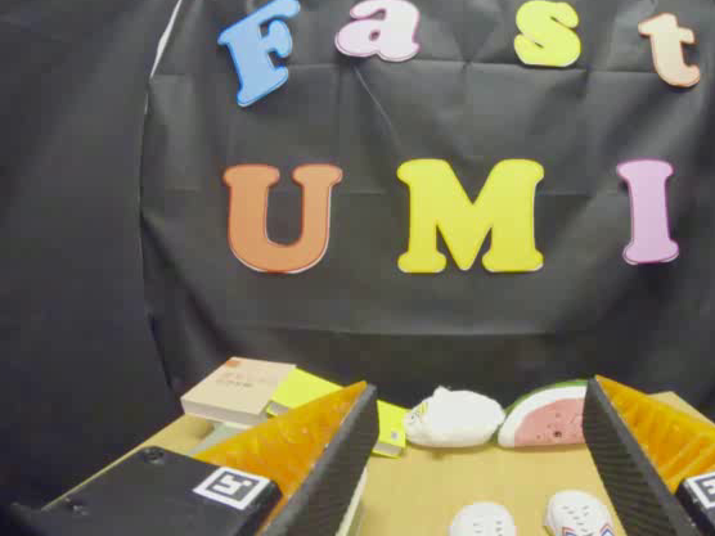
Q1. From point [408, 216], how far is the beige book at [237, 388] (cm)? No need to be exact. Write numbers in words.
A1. fifty-five centimetres

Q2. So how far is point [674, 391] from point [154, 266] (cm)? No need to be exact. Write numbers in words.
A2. one hundred forty-one centimetres

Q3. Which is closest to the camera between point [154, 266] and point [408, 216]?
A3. point [408, 216]

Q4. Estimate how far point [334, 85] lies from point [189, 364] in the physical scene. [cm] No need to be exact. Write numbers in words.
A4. ninety centimetres

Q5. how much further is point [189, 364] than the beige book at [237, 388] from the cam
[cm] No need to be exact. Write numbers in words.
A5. thirty-two centimetres

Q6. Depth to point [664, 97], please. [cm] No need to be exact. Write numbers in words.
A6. seventy-two centimetres

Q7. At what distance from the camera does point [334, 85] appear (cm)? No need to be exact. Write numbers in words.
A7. ninety centimetres

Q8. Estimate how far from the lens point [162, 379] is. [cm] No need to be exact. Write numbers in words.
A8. one hundred seven centimetres

